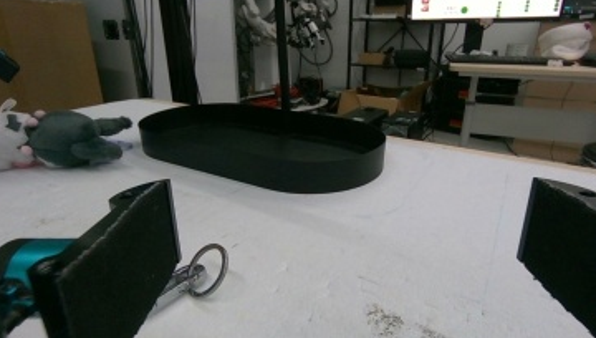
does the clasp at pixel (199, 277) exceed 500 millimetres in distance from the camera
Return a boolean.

false

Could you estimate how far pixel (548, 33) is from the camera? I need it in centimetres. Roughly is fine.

144 centimetres

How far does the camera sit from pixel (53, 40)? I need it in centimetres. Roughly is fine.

186 centimetres

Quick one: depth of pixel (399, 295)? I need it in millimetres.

190 millimetres

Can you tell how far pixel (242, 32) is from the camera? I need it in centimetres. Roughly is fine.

299 centimetres

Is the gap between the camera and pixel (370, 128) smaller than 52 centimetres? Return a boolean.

true

